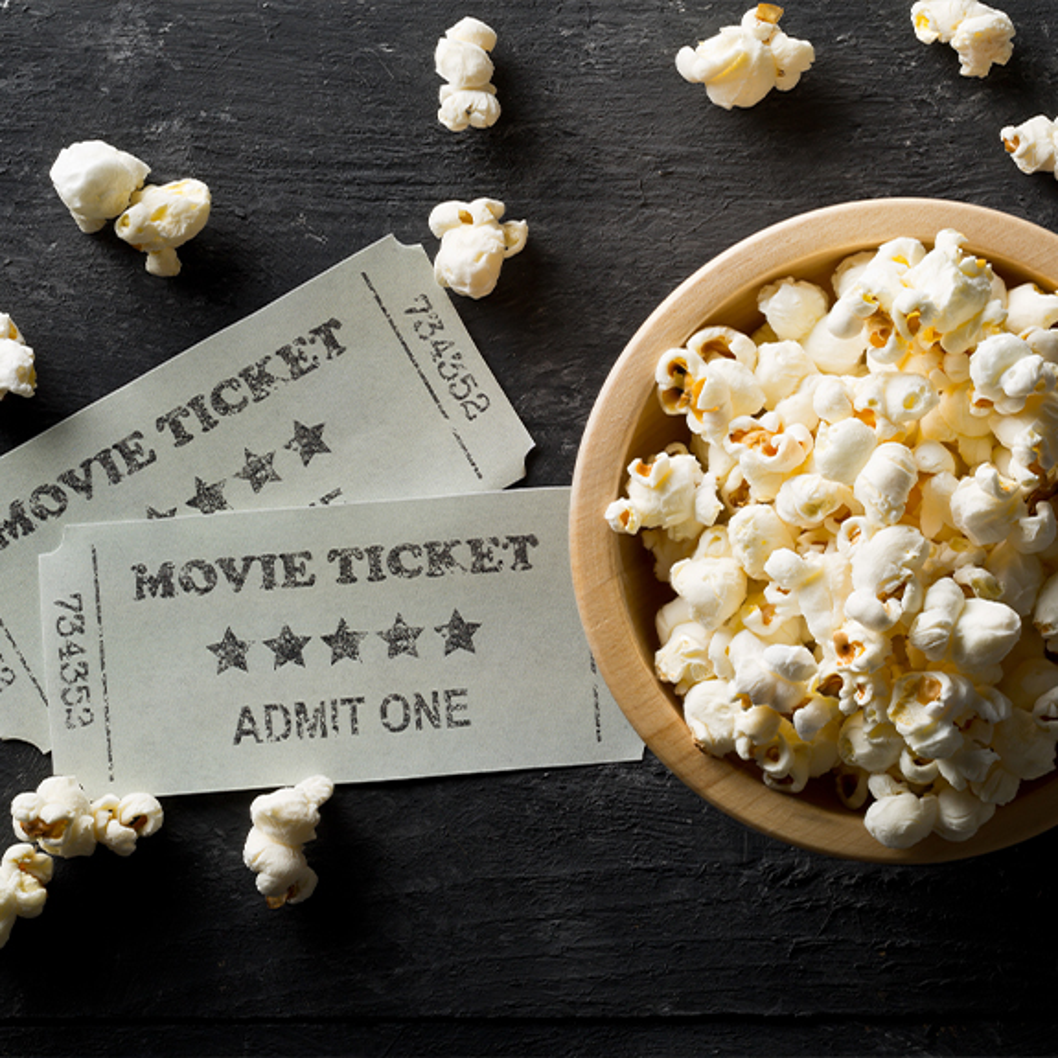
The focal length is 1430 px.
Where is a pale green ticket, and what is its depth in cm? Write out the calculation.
Pixel: (322, 644)
Edge pixels: (46, 655), (582, 639)
Size in pixels = √((582 − 46)² + (655 − 639)²) = 536 px
Real size ≈ 10.0 cm
Depth = focal length × real size ÷ size in pixels = 1430 × 10.0 ÷ 536 = 26.7 cm
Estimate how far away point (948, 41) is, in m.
0.26
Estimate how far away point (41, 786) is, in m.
0.26
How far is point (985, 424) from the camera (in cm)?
22.2
